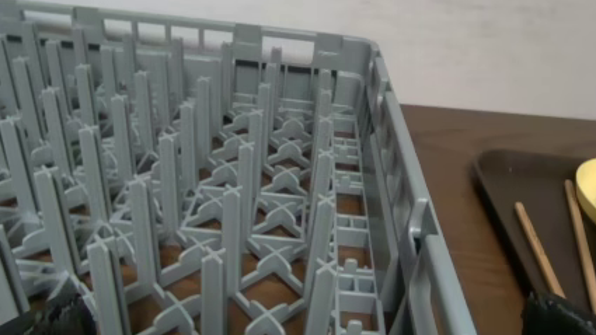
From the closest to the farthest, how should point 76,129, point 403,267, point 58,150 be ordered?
1. point 403,267
2. point 58,150
3. point 76,129

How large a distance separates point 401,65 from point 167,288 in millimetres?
430

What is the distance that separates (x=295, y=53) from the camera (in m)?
0.56

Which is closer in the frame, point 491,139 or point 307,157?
point 307,157

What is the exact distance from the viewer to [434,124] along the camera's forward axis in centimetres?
58.2

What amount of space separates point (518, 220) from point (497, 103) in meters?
0.28

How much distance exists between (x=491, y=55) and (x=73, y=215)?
0.53m

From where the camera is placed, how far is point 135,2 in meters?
0.55

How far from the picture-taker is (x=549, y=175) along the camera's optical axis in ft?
1.59

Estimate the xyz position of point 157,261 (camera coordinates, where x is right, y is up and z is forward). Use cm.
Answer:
(-9.0, -6.0, 29.6)

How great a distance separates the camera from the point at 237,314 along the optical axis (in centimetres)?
29.4

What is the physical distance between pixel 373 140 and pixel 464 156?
16.3 cm

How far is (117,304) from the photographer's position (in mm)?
232

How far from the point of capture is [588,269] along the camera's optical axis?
0.36 m

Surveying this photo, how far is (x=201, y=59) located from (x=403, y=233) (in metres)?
0.35

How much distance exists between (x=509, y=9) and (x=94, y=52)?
51.4 centimetres

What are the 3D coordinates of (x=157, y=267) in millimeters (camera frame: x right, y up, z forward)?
(-91, -65, 298)

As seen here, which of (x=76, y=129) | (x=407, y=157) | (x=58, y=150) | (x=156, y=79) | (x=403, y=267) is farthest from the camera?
(x=156, y=79)

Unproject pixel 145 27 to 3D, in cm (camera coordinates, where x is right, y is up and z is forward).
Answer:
(-18.3, 16.8, 54.3)

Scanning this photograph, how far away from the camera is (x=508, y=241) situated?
0.38 m

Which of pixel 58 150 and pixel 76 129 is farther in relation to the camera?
pixel 76 129

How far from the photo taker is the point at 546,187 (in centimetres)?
46.4

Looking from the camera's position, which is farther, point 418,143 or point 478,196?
point 418,143
